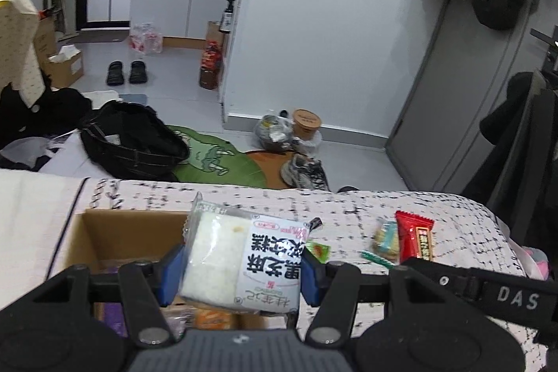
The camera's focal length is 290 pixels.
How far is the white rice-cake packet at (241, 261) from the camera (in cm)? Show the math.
Actual size ≈ 4.6 cm
Edges: (235, 310), (249, 211)
Apparent size = sqrt((249 - 235)^2 + (310 - 211)^2) = 100 px
Distance = focal length * actual size / apparent size = 290 * 4.6 / 100 = 13.3 cm
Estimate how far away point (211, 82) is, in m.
1.633
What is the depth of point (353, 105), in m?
1.377
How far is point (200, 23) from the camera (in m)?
2.110
